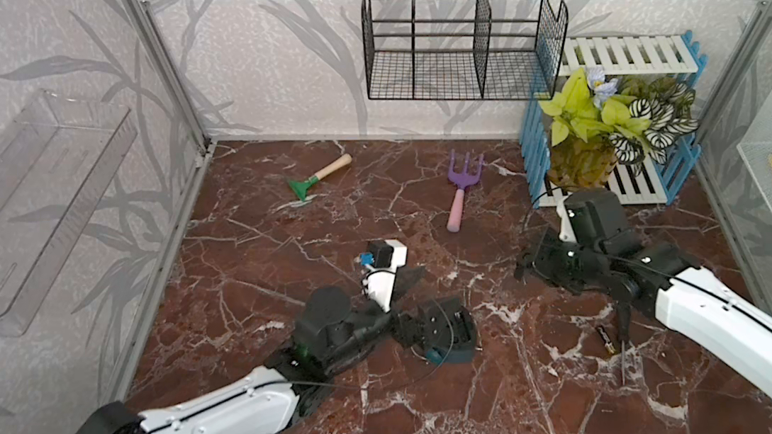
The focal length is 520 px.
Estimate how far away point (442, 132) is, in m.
1.264
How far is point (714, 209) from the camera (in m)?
1.128
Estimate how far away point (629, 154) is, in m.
0.882
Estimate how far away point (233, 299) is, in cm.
97.2
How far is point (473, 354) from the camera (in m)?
0.894
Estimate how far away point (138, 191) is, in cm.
102.7
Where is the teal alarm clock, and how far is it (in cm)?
(446, 340), 87.4 cm
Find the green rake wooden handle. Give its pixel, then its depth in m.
(303, 187), 1.143 m
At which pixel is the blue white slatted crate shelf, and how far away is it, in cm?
(638, 55), 99.0 cm
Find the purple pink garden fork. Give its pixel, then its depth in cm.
(461, 179), 115.5 cm
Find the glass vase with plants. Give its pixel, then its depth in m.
(597, 120), 0.939 m
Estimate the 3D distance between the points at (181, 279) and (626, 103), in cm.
88.4
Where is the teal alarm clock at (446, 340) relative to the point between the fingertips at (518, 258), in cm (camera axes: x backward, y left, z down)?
-4.0, 11.4, 14.5
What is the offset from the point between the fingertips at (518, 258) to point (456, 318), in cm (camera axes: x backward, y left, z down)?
-6.1, 9.6, 11.2
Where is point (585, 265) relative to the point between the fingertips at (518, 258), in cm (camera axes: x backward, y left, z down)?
15.6, -5.9, -1.3
